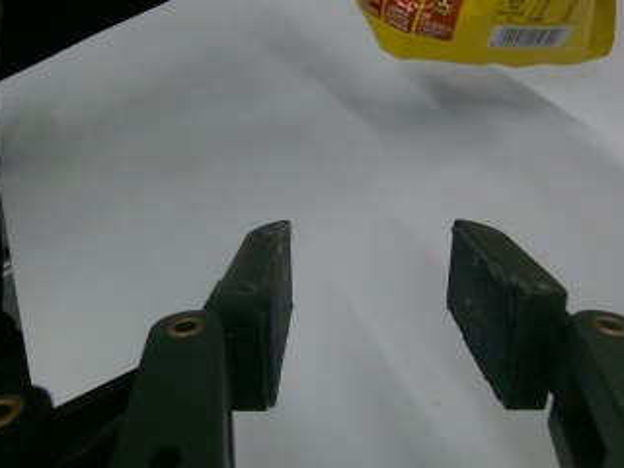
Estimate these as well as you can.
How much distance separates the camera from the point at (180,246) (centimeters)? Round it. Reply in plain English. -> In camera coordinates, the point at (180,246) has a depth of 23 cm.
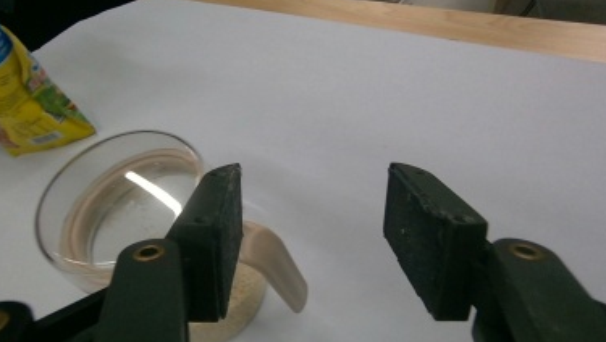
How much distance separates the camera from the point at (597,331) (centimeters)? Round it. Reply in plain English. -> In camera coordinates, the point at (597,331) has a depth of 5 cm.
